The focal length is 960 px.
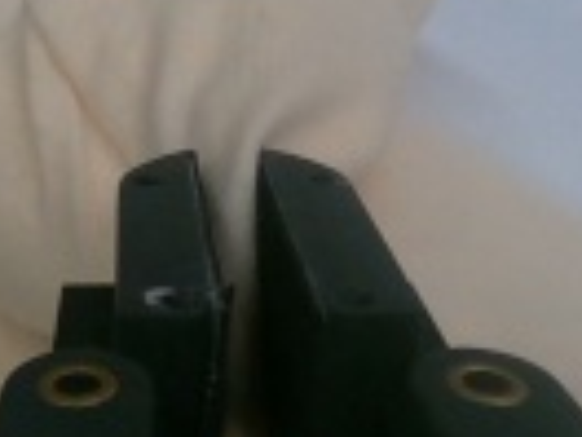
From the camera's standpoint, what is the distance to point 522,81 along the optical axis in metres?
0.203

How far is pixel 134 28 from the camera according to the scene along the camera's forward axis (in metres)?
0.139

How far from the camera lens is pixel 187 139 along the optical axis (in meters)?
0.123

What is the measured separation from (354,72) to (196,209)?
2.12 inches

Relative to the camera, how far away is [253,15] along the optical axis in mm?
138

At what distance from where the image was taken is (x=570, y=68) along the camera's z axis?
0.672 ft

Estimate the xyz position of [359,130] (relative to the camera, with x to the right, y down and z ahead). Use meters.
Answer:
(0.009, -0.013, 0.138)

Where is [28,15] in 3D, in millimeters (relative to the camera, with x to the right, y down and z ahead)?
(-42, -33, 148)

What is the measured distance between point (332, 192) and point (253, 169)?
0.065 feet

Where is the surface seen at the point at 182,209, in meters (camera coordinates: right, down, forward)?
(-0.011, -0.001, 0.093)

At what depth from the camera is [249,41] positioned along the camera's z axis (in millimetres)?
134

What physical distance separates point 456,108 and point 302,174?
0.099m

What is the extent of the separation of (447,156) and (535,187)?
0.016 m

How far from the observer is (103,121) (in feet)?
0.418

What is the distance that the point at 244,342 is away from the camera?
0.323ft

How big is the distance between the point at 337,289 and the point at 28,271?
5.2 cm

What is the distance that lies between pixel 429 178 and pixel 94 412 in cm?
12.4

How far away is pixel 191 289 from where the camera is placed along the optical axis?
0.263ft
